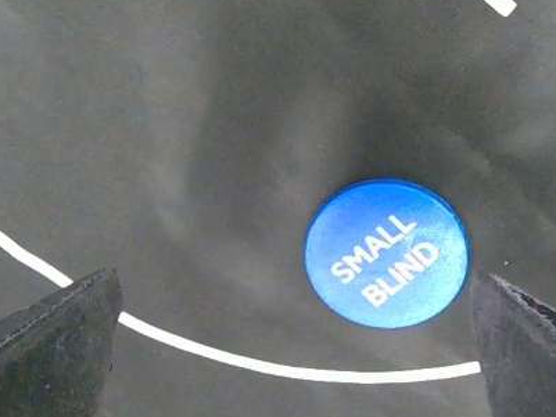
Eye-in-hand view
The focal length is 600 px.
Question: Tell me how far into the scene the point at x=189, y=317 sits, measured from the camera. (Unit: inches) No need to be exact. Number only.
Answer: 8

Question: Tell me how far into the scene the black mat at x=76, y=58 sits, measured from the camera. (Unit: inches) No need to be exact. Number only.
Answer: 7

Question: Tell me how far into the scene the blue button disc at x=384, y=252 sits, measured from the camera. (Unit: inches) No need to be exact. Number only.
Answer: 7

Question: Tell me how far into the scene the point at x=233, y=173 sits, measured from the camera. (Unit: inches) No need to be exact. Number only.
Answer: 7

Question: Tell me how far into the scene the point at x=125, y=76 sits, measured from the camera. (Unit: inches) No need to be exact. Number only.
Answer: 7

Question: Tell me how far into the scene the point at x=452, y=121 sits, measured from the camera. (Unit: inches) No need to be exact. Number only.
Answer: 6

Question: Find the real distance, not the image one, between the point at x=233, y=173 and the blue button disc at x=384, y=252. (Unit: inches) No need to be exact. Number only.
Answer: 2

